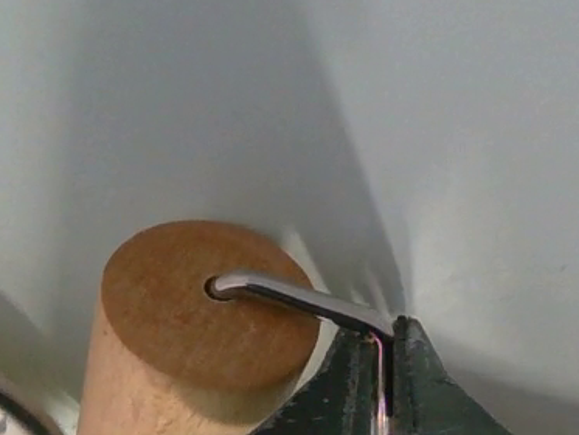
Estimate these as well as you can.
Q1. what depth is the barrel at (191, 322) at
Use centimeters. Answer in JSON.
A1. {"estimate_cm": 12.8}

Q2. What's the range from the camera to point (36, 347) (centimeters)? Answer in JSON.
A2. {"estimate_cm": 17.5}

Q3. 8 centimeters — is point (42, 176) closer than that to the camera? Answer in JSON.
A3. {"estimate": false}

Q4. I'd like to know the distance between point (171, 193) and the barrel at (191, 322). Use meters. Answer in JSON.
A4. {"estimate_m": 0.027}

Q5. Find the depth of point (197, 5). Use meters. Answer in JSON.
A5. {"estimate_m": 0.115}

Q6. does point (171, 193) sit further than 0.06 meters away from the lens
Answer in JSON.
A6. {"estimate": true}

